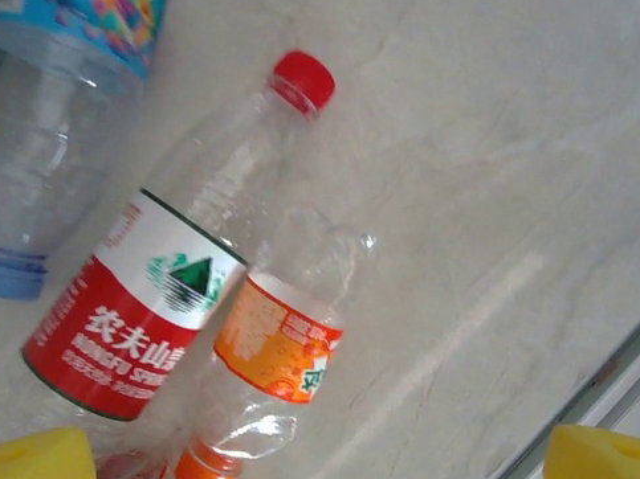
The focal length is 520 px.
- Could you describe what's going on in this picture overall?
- Several clear plastic bottles with colourful labels are lying on a pale, marble-like surface. They are grouped towards the left, while much of the right side is bare. Two yellow gripper tips poke in at the bottom corners.
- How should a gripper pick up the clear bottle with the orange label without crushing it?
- Gently, with a light squeeze.
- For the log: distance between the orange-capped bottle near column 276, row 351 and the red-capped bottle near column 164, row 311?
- roughly 5.2 centimetres
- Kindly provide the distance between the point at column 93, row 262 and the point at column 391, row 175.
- roughly 16.8 centimetres
